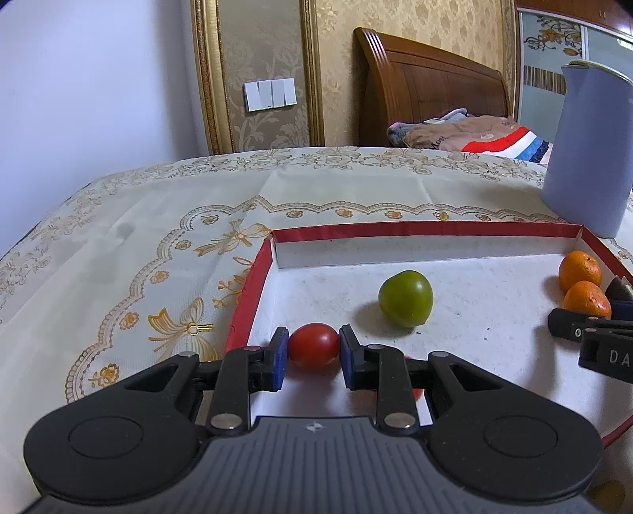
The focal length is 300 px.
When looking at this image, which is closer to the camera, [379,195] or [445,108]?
[379,195]

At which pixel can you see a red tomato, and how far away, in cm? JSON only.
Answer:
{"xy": [313, 346], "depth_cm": 13.3}

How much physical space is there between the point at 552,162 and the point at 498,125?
1.301 metres

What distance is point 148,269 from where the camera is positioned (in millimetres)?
246

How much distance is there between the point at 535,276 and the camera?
203 mm

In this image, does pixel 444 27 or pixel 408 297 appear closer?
pixel 408 297

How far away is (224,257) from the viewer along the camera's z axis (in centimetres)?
24.4

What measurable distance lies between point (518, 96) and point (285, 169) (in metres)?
3.231

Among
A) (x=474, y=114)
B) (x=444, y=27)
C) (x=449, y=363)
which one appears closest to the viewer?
(x=449, y=363)

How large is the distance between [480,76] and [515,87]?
1180 millimetres

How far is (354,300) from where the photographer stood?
0.202m

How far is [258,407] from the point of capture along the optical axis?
13.9 cm

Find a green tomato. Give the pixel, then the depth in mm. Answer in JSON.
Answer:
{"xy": [404, 299], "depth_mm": 166}

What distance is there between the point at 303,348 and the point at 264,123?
0.841m

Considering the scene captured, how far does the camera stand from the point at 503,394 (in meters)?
0.062

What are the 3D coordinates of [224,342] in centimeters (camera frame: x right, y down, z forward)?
(-5.6, 5.0, 17.6)

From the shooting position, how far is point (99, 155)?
60.9 centimetres

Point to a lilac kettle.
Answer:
(590,150)

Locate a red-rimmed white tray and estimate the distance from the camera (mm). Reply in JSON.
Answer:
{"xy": [253, 288], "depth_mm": 176}

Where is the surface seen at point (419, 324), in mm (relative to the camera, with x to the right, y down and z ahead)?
(64, 38, 171)

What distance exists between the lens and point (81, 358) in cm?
16.1
